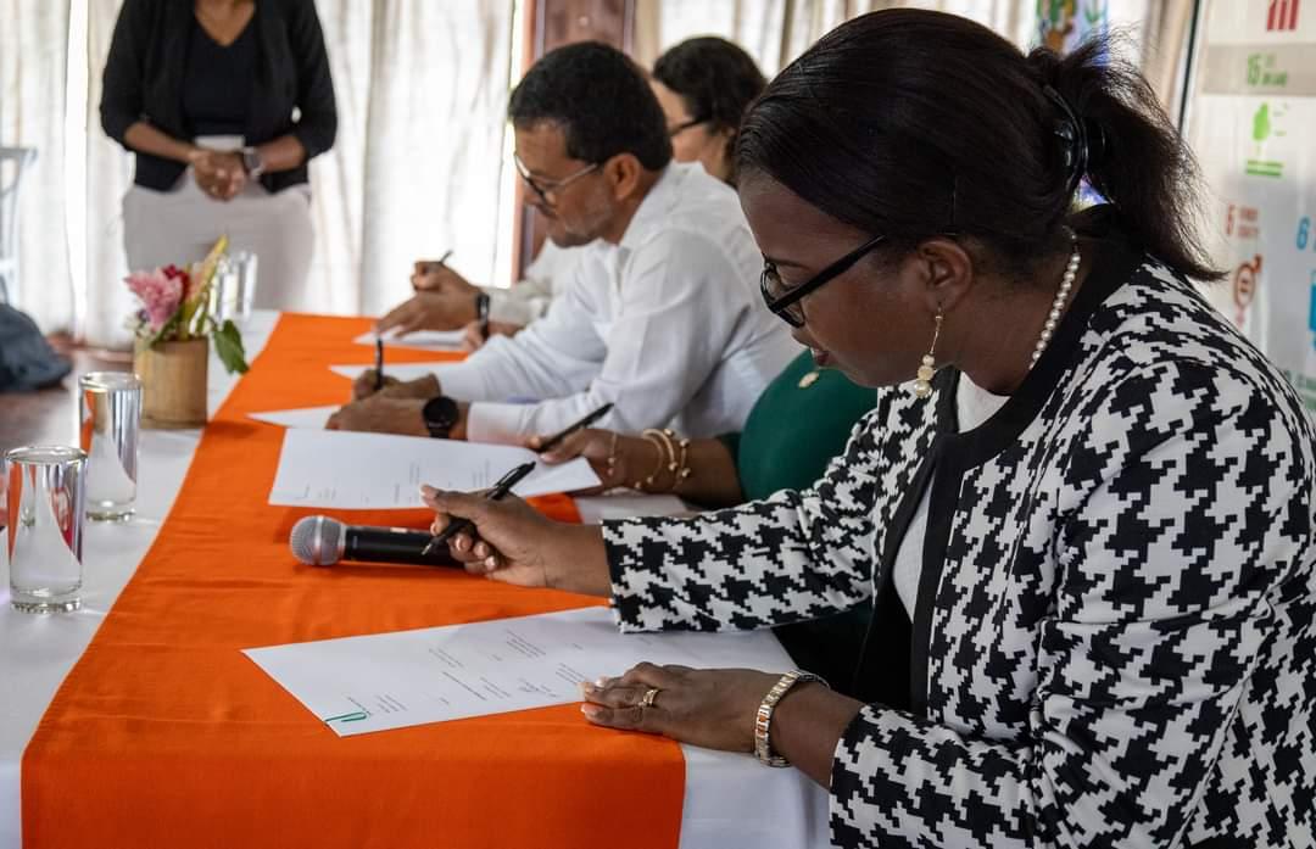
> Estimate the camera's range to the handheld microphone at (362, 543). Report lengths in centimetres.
Roughly 167.4 centimetres.
